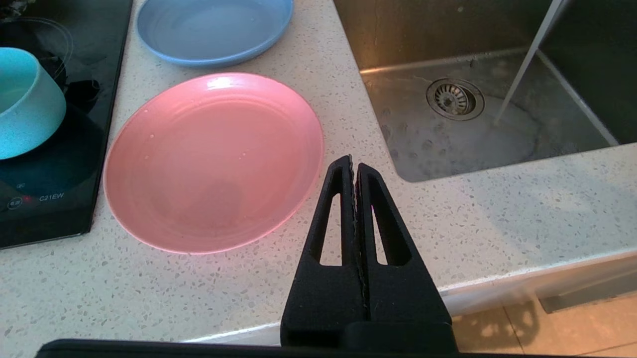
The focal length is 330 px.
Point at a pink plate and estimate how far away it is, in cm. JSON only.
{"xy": [215, 157], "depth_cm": 32.0}
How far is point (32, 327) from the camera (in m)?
0.249
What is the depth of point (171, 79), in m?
0.380
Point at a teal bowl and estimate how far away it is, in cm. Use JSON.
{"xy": [32, 96], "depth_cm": 29.1}
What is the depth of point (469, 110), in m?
0.665
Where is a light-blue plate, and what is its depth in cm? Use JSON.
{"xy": [200, 33], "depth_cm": 42.7}
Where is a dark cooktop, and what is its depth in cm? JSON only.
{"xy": [71, 31], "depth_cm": 42.9}
